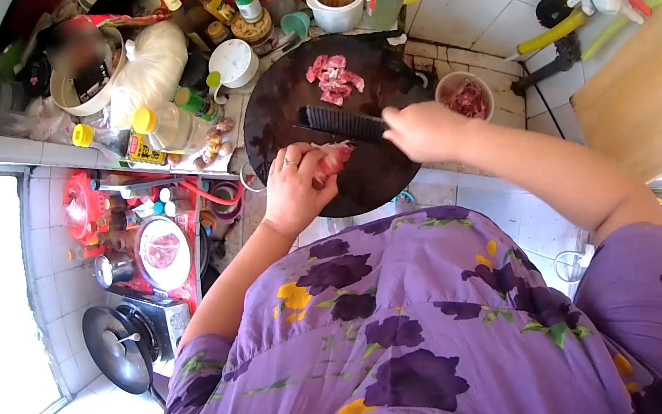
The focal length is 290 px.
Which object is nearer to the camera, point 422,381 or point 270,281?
point 422,381

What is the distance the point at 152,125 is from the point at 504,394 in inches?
20.23

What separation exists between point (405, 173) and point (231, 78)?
32.7 centimetres

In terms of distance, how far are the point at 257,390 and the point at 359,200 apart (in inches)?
13.26

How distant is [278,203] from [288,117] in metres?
0.154

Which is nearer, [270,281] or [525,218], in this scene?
[270,281]

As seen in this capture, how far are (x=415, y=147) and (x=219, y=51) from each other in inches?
14.22

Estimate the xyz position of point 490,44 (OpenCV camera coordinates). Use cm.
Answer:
(46.6, -49.3, 68.1)

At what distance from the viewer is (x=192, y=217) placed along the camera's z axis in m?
0.867

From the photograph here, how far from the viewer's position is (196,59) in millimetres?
419

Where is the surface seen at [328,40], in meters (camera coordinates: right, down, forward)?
(-0.011, -0.317, 0.495)

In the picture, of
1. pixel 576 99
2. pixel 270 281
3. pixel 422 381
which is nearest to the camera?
pixel 422 381

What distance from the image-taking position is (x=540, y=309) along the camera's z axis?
16.0 centimetres

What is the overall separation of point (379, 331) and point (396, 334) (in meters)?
0.013

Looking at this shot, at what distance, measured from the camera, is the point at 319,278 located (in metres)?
0.260

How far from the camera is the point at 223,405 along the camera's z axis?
185 millimetres

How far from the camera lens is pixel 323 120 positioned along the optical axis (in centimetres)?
46.5

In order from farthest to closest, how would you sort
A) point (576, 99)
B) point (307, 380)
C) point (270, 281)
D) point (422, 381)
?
1. point (576, 99)
2. point (270, 281)
3. point (307, 380)
4. point (422, 381)

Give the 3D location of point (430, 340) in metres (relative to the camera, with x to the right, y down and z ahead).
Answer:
(0.068, 0.095, 0.183)

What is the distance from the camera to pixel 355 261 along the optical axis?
0.276 meters

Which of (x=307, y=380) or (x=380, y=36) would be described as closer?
(x=307, y=380)

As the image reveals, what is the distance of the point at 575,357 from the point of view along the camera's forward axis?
0.362ft

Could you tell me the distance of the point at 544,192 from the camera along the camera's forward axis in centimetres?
25.8
